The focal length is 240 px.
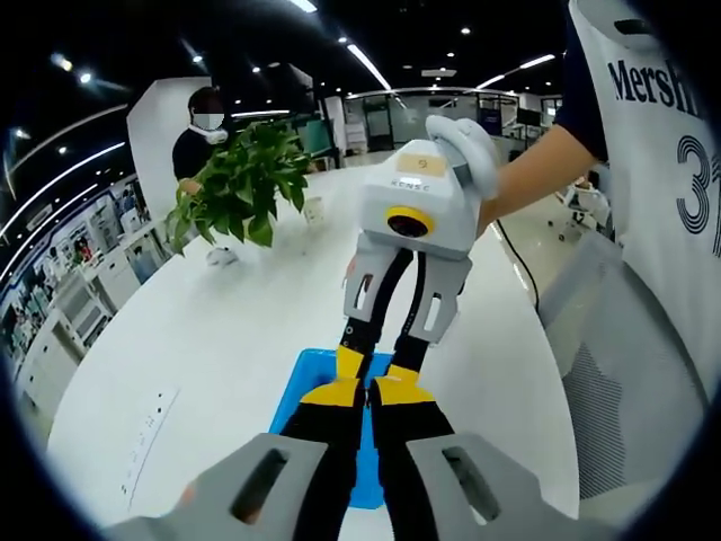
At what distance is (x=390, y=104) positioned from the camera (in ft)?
16.762

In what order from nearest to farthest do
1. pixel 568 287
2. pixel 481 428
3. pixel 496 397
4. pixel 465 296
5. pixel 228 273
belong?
pixel 481 428
pixel 496 397
pixel 568 287
pixel 465 296
pixel 228 273

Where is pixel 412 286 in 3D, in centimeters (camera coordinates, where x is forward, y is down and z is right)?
(42.4, 2.7, 8.6)

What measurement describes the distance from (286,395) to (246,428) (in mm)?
98

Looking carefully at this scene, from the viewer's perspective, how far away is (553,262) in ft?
5.139

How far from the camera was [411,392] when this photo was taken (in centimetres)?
9.2

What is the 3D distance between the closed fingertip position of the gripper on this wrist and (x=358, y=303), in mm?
66

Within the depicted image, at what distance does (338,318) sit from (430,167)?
315mm

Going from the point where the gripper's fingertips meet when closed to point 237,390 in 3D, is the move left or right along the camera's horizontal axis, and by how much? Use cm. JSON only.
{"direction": "left", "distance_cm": 19.1}

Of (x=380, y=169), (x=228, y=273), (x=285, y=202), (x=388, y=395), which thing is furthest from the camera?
(x=285, y=202)

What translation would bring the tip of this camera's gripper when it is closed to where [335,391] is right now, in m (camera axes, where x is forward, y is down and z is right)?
(-0.021, -0.006, -0.017)

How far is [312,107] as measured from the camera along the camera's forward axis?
5.182 feet

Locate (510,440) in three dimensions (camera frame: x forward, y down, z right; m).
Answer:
(0.175, 0.185, 0.160)

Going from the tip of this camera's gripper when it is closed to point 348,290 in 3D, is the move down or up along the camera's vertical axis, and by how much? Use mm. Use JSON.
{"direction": "up", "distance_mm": 45}

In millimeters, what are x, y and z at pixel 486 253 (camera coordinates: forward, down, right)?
(479, -41, 268)

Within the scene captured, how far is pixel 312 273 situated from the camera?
510mm

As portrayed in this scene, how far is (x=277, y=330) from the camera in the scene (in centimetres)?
37.8

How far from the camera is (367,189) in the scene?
0.118 metres

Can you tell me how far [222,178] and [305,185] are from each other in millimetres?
235

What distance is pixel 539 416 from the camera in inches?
7.27

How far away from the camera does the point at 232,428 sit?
0.745 feet

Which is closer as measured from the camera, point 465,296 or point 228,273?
point 465,296

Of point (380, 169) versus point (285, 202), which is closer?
point (380, 169)

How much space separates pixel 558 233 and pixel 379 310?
8.914 feet

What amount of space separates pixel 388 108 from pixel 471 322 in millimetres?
6548

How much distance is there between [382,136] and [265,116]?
10.125 ft

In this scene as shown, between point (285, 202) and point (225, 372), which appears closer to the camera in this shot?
point (225, 372)
